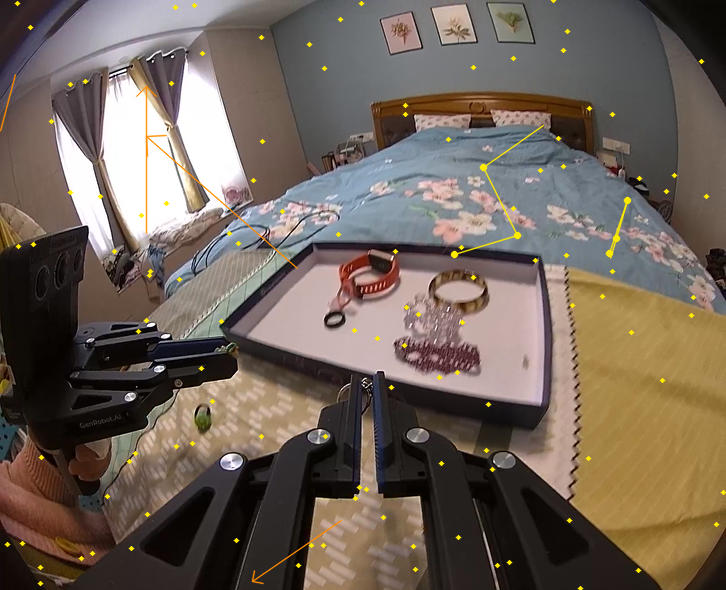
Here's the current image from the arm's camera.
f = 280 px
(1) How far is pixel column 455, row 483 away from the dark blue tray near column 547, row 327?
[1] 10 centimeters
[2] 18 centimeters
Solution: 2
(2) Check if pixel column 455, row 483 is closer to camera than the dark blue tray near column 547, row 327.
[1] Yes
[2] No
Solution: 1
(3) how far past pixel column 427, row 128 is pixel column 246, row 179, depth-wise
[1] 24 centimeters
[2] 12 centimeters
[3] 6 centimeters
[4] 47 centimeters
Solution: 4
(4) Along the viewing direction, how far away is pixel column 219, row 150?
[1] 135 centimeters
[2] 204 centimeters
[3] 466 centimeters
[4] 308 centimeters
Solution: 2
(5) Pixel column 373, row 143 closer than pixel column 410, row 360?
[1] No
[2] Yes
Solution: 1
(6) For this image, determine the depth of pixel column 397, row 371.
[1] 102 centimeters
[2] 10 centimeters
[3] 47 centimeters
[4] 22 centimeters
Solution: 4
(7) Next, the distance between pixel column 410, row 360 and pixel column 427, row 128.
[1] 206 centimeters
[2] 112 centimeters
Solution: 1
